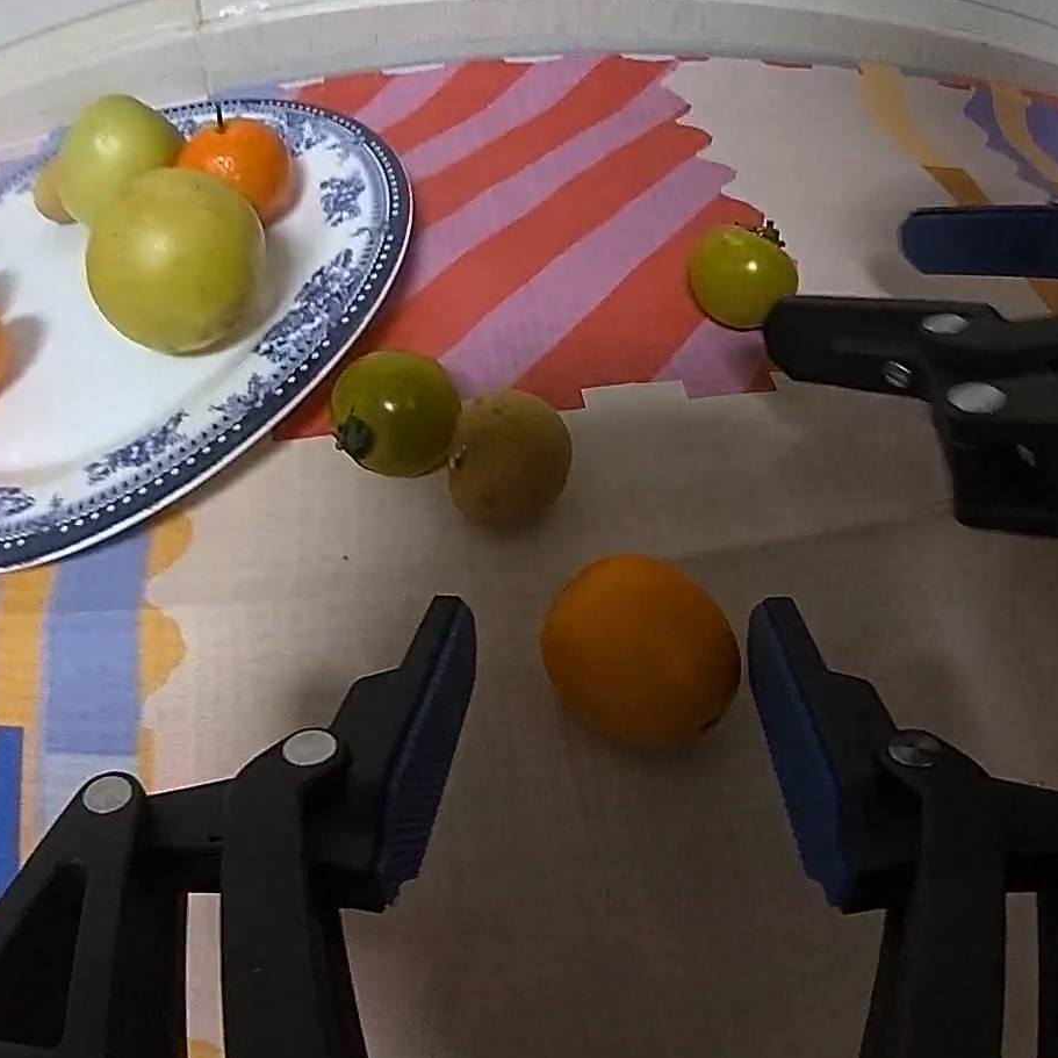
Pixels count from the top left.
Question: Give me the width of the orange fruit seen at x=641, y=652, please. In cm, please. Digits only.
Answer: 3.4

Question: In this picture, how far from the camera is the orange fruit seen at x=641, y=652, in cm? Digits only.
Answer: 11.1

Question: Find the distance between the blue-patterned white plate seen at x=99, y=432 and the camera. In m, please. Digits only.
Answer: 0.151

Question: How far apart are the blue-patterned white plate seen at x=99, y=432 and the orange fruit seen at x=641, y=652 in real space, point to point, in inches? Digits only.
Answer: 5.8

